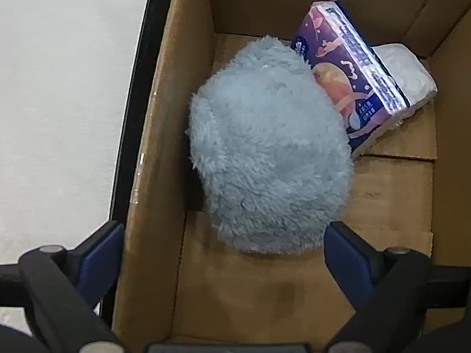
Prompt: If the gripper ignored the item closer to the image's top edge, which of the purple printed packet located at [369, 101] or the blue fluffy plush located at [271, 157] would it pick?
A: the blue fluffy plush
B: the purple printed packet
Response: A

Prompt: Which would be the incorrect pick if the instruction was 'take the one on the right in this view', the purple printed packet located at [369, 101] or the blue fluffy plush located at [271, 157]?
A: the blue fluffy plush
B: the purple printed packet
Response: A

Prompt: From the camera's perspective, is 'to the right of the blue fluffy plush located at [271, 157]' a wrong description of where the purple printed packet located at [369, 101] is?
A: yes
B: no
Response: B

